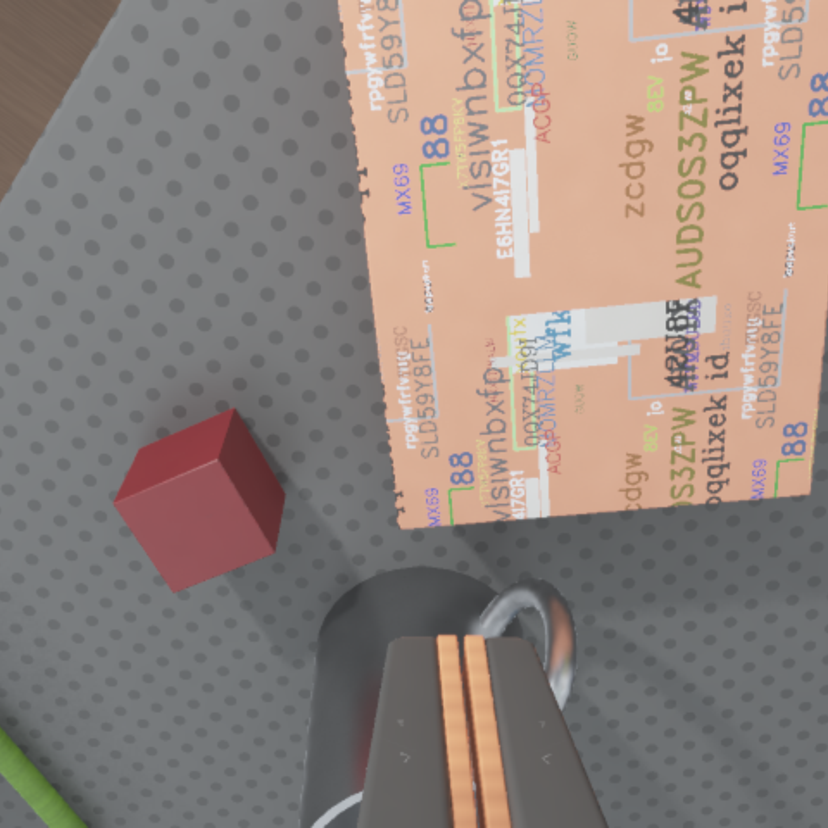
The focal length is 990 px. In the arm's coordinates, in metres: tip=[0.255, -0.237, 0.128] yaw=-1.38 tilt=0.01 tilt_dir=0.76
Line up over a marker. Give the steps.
Marker: at (16, 766)
Where the gripper would land: (417, 232)
Offset right in the image: about -0.163 m
Offset up in the image: about -0.244 m
Image right, in the arm's axes = (cos(yaw), sin(yaw)) = (cos(-1.38), sin(-1.38)) = (0.190, -0.982)
Image up, in the arm's axes = (-sin(yaw), cos(yaw)) = (0.982, 0.190)
Move = offset right * image right + offset up * image up = -0.163 * (0.190, -0.982) + (-0.244) * (0.982, 0.190) = (-0.271, 0.114) m
Target = tip + move = (0.255, -0.237) + (-0.271, 0.114) = (-0.016, -0.123) m
Distance to move = sqrt((-0.271)^2 + 0.114^2) = 0.294 m
Lined up before the move (within 0.02 m)? 0.294 >= 0.02, so no
